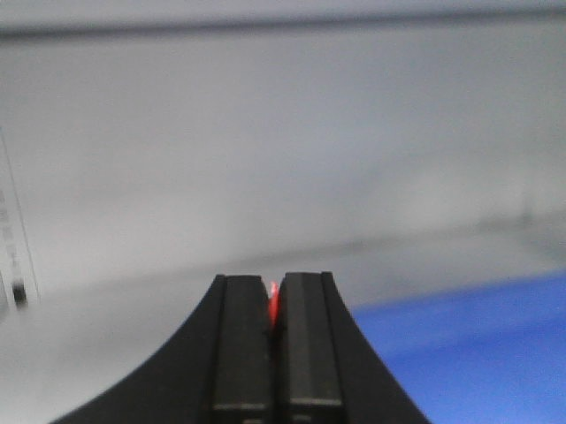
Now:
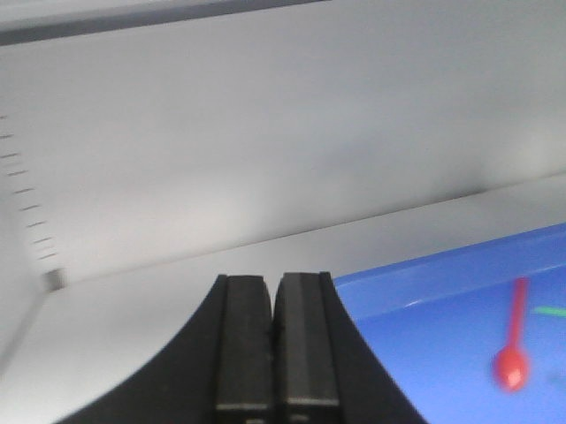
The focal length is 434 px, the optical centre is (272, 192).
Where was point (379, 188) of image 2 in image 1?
[368, 216]
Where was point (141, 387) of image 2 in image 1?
on the gripper
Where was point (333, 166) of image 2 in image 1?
[323, 191]
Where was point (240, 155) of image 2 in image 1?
[229, 173]
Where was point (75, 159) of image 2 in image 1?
[57, 166]
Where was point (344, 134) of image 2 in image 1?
[336, 159]
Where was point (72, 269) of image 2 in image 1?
[44, 280]
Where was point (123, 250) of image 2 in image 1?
[100, 263]
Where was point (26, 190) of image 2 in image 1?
[3, 195]
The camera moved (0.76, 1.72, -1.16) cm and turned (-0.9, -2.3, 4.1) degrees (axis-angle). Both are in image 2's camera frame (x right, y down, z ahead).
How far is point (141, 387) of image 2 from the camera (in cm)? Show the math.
In image 1: it moves with the camera, so can't triangulate
Depth by eye ≈ 6.9 cm
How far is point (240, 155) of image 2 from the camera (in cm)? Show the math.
In image 1: (229, 173)
Lens distortion: small
With the camera's turn undone = (229, 173) rotated by (0.9, 2.3, -4.1) degrees = (245, 169)
Parallax in y = 169 - 155 = 14 px
Pixels from centre = 169 - 192 = -23 px
Depth = (focal length × move down - pixels from centre × move ahead) / parallax = (434 × 1.72 - (-23) × (-1.16)) / 14 = (746.48 - 26.68) / 14 = 719.8 / 14 = 51.4 cm
